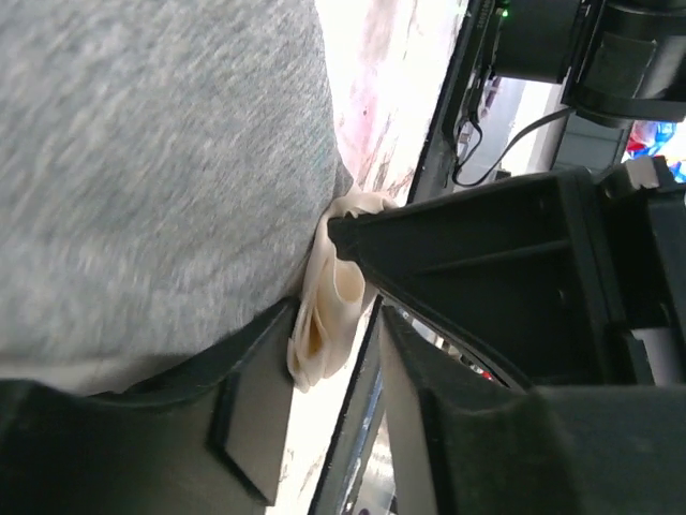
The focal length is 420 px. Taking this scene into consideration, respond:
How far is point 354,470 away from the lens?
36.2cm

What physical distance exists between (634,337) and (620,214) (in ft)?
0.122

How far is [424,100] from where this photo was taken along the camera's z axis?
24.3 centimetres

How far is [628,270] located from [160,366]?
0.441 ft

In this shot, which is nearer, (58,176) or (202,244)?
(58,176)

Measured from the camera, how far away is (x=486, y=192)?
14.3 cm

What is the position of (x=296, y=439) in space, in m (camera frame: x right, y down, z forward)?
(-0.025, 0.091, 0.215)

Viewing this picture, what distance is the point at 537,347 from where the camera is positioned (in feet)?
0.443

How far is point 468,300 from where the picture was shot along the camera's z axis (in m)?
0.143

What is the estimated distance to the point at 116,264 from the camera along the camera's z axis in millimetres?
81

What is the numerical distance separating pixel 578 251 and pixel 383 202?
70mm

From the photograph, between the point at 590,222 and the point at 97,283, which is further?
the point at 590,222

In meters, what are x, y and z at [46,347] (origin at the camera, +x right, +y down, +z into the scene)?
(-0.053, 0.015, 0.074)

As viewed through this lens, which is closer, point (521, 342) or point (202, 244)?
point (202, 244)

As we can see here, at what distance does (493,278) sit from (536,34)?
0.258 metres

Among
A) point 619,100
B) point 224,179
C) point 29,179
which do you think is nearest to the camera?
point 29,179

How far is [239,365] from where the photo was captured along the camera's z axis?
0.088 metres

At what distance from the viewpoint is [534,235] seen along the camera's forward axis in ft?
0.465

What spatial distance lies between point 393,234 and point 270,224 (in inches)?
1.95

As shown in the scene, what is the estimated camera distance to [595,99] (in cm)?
30.5

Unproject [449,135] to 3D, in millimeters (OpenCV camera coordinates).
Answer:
(78, -95, 313)

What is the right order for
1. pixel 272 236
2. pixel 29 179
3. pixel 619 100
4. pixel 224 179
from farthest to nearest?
pixel 619 100, pixel 272 236, pixel 224 179, pixel 29 179
